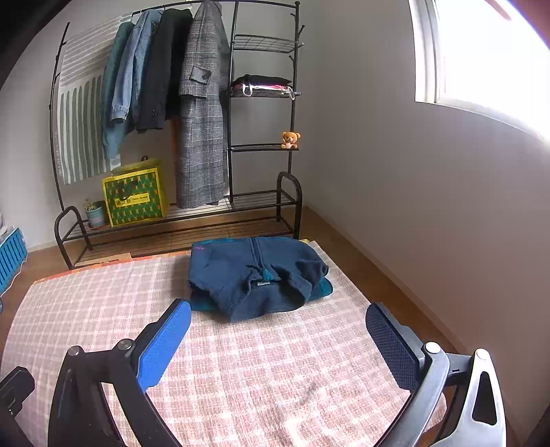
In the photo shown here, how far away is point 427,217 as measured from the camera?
2.399ft

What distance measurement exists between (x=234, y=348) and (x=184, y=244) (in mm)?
914

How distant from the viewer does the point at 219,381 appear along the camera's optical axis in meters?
0.280

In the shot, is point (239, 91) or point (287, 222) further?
point (287, 222)

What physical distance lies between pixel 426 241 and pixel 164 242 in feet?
4.452

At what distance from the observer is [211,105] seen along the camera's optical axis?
2.368 ft

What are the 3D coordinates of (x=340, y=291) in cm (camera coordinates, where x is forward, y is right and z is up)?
(49.8, 16.1, -13.2)

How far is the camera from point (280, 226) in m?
1.359

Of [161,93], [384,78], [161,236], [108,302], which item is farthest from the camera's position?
[161,236]

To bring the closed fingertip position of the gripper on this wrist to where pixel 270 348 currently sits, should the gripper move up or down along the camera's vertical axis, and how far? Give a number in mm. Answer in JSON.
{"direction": "down", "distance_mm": 165}

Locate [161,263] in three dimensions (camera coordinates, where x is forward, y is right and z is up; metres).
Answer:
(0.529, -0.322, -0.070)

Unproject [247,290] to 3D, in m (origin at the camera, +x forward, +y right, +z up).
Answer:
(0.392, -0.055, -0.099)

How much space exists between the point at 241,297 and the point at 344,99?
126.2 centimetres

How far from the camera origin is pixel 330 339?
1.222ft

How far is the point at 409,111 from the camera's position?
0.677 metres

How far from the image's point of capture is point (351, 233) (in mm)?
1252

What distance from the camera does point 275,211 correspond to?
4.955ft

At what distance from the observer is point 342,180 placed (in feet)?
4.098

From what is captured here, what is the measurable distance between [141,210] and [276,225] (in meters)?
0.818

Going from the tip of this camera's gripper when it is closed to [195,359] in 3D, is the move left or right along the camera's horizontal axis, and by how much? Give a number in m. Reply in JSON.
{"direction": "left", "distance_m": 0.143}

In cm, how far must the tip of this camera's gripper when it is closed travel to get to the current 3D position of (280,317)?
31.3

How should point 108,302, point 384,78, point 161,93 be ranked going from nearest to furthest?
point 108,302 → point 161,93 → point 384,78

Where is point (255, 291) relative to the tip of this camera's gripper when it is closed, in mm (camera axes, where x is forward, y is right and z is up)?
(267, -41, -66)

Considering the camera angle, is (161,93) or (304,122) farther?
(304,122)

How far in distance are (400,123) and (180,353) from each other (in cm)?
113.8

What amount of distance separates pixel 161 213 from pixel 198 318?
72.5cm

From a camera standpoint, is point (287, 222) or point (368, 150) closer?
point (368, 150)
